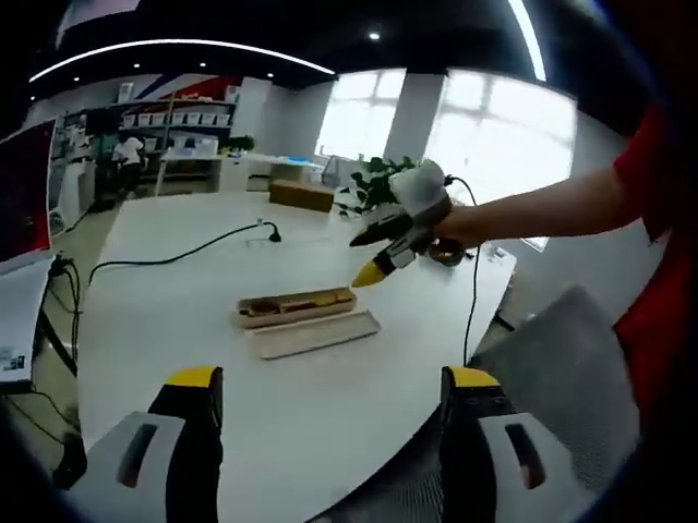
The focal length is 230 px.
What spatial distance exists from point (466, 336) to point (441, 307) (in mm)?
115

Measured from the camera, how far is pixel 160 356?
24.0 cm

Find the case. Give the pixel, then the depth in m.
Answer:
[295,305], 0.424 m

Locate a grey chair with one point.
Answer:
(567, 339)

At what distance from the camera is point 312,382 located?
29.6cm

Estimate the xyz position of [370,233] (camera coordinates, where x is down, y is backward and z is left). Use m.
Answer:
(-0.051, -0.381, -0.048)

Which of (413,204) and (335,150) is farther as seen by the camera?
(335,150)

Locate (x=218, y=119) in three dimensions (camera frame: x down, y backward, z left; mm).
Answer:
(-3380, -4037, 2860)

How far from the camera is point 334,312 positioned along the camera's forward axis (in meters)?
0.44

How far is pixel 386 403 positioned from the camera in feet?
0.94

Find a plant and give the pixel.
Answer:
(373,183)

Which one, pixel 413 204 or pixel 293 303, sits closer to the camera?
pixel 413 204

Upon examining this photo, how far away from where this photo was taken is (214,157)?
2435 mm

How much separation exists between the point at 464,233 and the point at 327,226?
0.67 metres

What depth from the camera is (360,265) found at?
669 mm

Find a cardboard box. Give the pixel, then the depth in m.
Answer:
(303, 196), 1.028 m

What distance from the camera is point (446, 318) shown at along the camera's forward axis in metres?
0.53

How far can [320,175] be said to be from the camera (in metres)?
3.42

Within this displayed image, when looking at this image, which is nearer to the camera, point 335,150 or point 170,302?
point 170,302

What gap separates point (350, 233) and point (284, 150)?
17.601ft

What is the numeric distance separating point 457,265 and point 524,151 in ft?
6.70
